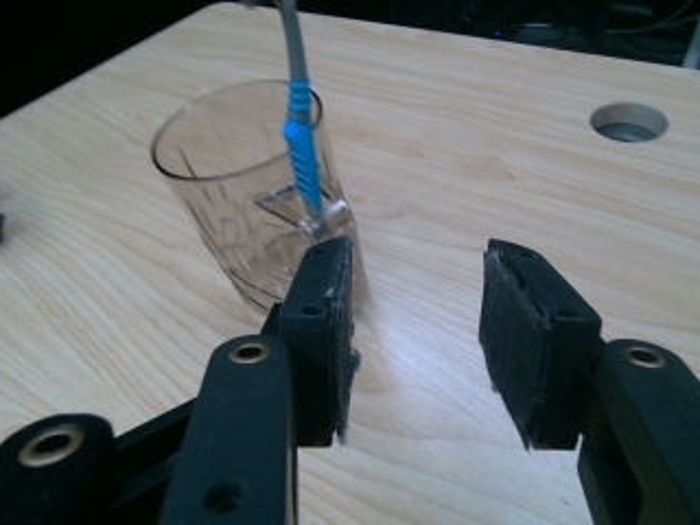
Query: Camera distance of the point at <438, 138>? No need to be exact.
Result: I'd say 35 cm.
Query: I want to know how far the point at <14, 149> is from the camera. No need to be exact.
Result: About 46 cm from the camera.
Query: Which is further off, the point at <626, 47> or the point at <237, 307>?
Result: Farther: the point at <626, 47>
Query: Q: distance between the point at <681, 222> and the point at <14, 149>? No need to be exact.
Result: It's about 55 cm.
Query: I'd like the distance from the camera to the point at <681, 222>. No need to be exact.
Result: It's about 25 cm away.
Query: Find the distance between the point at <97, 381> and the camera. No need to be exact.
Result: Its depth is about 26 cm.
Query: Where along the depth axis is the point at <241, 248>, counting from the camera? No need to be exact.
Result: About 22 cm.
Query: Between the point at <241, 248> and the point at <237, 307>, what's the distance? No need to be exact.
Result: It's about 7 cm.
